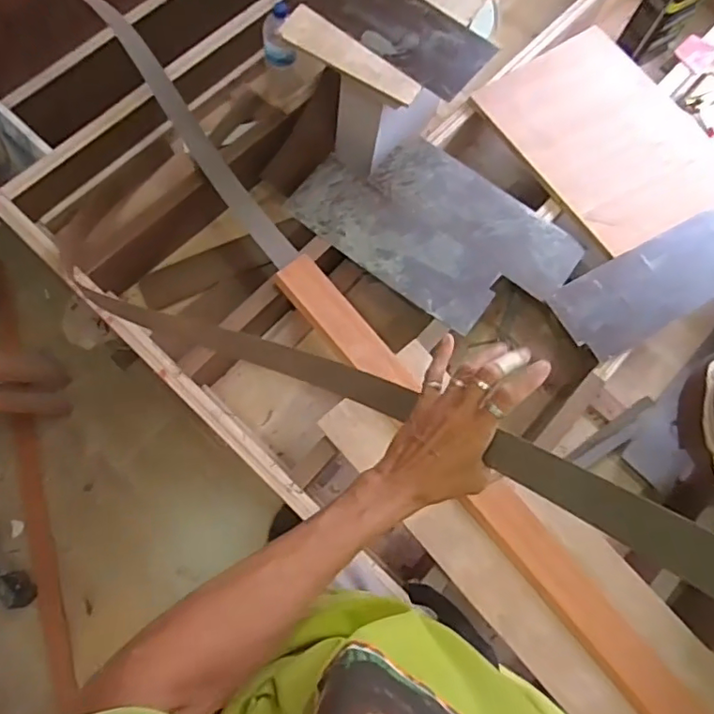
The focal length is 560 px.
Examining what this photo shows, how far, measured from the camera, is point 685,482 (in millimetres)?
1201

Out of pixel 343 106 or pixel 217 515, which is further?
pixel 217 515

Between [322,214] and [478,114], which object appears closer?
[322,214]

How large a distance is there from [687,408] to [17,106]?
5.624 ft

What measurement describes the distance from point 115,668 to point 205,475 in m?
1.143

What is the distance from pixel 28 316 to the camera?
1494mm

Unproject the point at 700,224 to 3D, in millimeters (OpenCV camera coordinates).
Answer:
(719, -278, 1190)

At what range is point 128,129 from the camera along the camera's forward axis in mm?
1246

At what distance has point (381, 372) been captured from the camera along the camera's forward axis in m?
1.047

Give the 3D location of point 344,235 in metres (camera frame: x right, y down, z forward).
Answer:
(-0.027, -0.255, 1.161)

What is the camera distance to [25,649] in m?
1.220

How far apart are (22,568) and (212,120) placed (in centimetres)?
115.7

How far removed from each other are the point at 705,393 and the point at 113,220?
120.3 cm

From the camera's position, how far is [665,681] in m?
0.937

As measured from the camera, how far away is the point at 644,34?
1.398m

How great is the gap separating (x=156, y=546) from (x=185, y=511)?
0.105m

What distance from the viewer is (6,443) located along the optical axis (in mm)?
1436

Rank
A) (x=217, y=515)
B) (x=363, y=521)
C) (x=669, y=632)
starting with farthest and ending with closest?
(x=217, y=515) → (x=669, y=632) → (x=363, y=521)

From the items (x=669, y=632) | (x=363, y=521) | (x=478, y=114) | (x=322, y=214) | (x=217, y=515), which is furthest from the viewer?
(x=217, y=515)

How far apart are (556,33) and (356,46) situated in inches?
23.49

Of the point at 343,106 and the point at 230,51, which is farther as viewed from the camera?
the point at 230,51

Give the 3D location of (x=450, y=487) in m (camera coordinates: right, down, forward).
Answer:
(0.078, 0.109, 0.467)

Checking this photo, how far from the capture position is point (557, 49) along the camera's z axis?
1338 mm
